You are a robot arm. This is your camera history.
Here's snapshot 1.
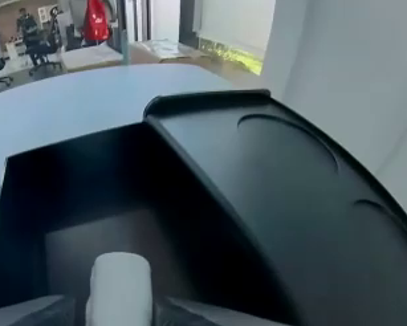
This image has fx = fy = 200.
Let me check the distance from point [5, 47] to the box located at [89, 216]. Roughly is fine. About 500 centimetres.
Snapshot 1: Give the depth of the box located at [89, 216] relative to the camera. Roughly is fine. Roughly 16 centimetres.
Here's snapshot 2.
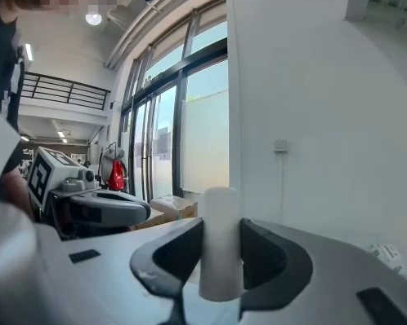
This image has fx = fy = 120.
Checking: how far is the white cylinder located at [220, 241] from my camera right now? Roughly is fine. I'd say 9 centimetres.
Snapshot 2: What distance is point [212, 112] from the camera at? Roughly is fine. It's 142 centimetres away.
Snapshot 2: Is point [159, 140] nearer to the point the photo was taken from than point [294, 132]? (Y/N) N.
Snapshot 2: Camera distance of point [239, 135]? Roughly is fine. That's 87 centimetres.
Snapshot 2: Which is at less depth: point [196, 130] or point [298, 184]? Point [298, 184] is closest.
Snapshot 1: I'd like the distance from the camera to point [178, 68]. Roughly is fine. I'd estimate 57 centimetres.
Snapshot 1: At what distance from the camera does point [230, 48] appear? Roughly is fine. It's about 120 centimetres away.
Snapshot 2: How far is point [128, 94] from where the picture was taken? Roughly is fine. 315 centimetres, roughly.
